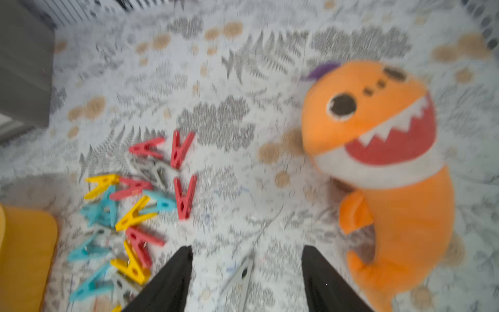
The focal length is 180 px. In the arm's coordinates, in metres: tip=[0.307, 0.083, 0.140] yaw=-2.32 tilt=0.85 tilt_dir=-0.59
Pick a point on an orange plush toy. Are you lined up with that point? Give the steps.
Orange plush toy: pixel (378, 135)
Where the gripper would land if lowered straight down: (265, 241)
Error right in the picture: about 0.099 m
Error up in the picture: about 0.078 m
Picture right, in the arm's axes = (cos(yaw), sin(yaw)) = (cos(-2.32), sin(-2.32)) = (-0.681, -0.732)
Picture up, in the arm's axes = (-sin(yaw), cos(yaw)) = (0.732, -0.681)
Move = error right * picture right + error up * picture up = 0.099 * (-0.681, -0.732) + 0.078 * (0.732, -0.681) = (-0.010, -0.126) m
Target = tip + move = (0.307, 0.083) + (-0.010, -0.126) = (0.297, -0.043) m
Distance to move = sqrt((-0.010)^2 + (-0.126)^2) = 0.126 m
Lined up (within 0.02 m)? 0.126 >= 0.02, so no
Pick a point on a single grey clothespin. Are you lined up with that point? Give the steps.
Single grey clothespin: pixel (240, 272)
Where the gripper would land if lowered straight down: (265, 241)
Error right in the picture: about -0.029 m
Error up in the picture: about -0.031 m
Picture right, in the arm's axes = (cos(yaw), sin(yaw)) = (cos(-2.32), sin(-2.32)) = (-0.681, -0.732)
Picture up, in the arm's axes = (-sin(yaw), cos(yaw)) = (0.732, -0.681)
Move = error right * picture right + error up * picture up = -0.029 * (-0.681, -0.732) + (-0.031) * (0.732, -0.681) = (-0.003, 0.042) m
Target = tip + move = (0.307, 0.083) + (-0.003, 0.042) = (0.304, 0.125) m
Distance to move = sqrt((-0.003)^2 + 0.042^2) = 0.042 m
Lined up (within 0.02 m)? 0.042 >= 0.02, so no
